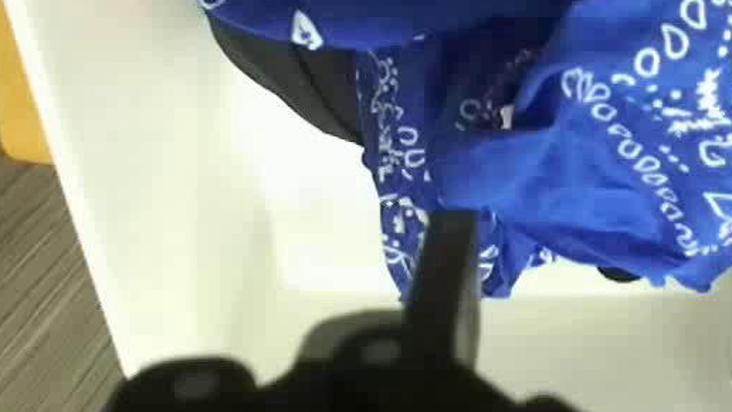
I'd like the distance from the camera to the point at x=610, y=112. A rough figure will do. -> 29 centimetres from the camera.
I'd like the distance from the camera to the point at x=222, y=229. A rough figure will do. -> 58 centimetres from the camera.
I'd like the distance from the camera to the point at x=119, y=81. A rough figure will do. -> 47 centimetres from the camera.
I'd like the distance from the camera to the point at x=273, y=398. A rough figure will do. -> 12 centimetres from the camera.
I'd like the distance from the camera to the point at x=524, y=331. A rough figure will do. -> 62 centimetres from the camera.
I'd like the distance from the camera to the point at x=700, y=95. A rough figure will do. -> 28 centimetres from the camera.
